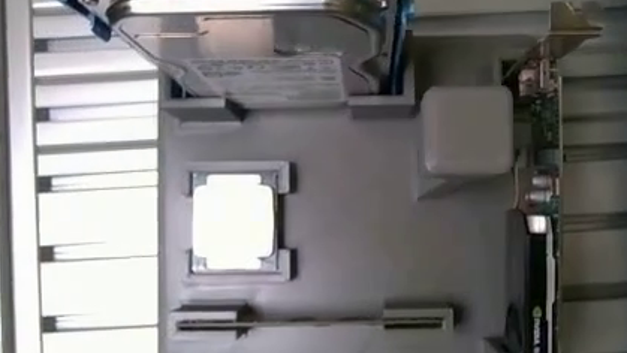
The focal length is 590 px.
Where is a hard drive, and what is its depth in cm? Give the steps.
Position in the image: (255, 21)
Edge pixels: (81, 12), (405, 22)
Size in the image = sqrt((405 - 81)**2 + (22 - 12)**2) = 324 px
Physical size ~ 11.0 cm
Depth = focal length * physical size / size in the image = 590 * 11.0 / 324 = 20.0 cm
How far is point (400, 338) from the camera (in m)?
0.32
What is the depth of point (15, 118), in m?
0.34
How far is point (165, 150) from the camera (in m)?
0.33
